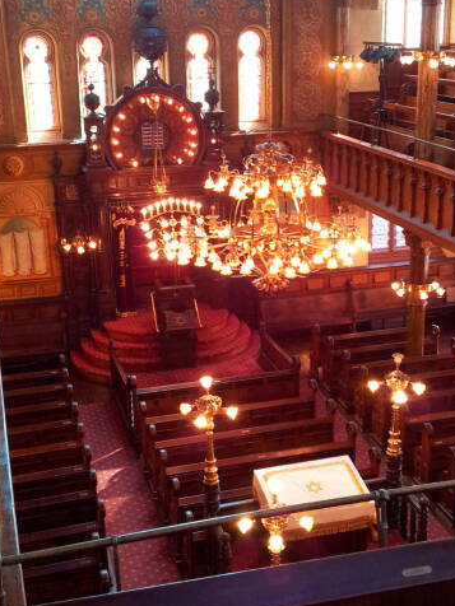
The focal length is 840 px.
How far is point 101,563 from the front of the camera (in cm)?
1090

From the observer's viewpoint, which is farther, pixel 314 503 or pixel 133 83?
pixel 133 83

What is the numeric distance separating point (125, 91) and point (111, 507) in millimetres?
9729

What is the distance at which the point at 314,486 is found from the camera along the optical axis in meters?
11.9

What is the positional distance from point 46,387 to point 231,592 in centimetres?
1063

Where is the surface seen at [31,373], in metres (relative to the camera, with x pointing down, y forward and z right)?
(1.31, 15.86, -3.64)

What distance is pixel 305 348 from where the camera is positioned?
21.3m

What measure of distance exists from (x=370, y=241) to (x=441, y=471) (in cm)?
1012

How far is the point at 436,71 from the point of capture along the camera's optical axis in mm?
16403

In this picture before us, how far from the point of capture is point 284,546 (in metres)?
10.9

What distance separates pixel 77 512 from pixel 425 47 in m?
10.9

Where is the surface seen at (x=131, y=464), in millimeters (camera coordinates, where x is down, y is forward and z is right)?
(2903, 15433, -1721)

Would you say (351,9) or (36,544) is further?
(351,9)

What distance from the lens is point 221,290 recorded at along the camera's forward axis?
21.6 metres

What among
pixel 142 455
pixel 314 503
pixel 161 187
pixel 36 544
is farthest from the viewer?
pixel 161 187

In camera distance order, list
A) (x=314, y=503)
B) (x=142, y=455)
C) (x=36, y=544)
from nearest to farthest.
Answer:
(x=314, y=503) → (x=36, y=544) → (x=142, y=455)

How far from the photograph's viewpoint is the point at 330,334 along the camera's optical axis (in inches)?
814

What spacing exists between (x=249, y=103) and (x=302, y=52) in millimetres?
1865

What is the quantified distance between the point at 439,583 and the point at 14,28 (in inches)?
681

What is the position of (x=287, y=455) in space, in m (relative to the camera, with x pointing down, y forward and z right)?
(2.36, 13.20, 0.93)

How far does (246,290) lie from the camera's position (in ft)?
70.5

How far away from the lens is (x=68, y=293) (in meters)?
20.7

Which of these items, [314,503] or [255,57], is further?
[255,57]
